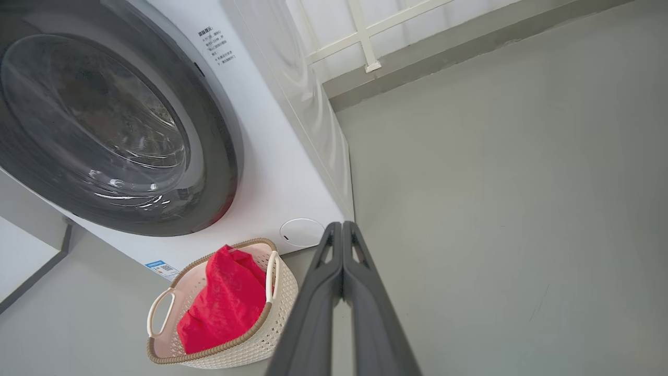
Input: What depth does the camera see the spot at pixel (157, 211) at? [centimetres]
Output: Approximately 51.7 centimetres.
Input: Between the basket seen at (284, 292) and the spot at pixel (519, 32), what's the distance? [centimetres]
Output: The distance is about 126.0 centimetres.
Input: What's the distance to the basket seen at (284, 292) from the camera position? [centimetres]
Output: The depth is 48.8 centimetres.
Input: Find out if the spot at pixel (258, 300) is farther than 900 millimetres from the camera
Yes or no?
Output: no
